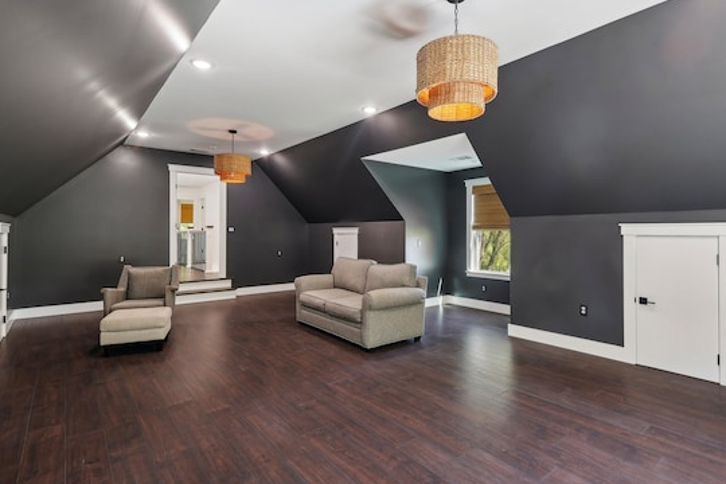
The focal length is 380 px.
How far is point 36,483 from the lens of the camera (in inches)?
83.6

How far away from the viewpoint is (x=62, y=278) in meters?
6.31

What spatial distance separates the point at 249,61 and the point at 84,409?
3.10 meters

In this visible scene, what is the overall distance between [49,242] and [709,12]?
8256mm

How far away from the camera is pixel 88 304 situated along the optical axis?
6.50m

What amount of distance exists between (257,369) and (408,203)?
3.81 metres

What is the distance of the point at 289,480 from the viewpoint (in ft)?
6.91

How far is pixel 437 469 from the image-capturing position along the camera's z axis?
7.09 feet

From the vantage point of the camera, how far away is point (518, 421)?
8.84ft

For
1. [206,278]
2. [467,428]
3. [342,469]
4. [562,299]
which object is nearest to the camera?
[342,469]

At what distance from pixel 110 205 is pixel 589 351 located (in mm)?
7510

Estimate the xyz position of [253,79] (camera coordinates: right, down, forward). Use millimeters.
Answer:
(-1104, -1653, 3872)

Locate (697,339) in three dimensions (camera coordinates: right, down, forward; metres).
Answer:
(3.11, 0.90, 3.45)

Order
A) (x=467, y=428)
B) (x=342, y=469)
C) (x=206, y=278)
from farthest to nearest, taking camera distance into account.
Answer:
(x=206, y=278) → (x=467, y=428) → (x=342, y=469)

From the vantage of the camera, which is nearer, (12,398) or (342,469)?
(342,469)

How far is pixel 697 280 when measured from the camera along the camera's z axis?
3.45m

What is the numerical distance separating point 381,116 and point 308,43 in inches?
77.5

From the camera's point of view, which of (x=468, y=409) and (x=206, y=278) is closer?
(x=468, y=409)

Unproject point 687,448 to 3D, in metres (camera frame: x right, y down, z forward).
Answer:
(2.01, 1.27, 2.32)

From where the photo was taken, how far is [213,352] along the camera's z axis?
4.29 meters

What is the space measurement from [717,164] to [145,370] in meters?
5.34

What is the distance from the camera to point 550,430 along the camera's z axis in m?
2.56
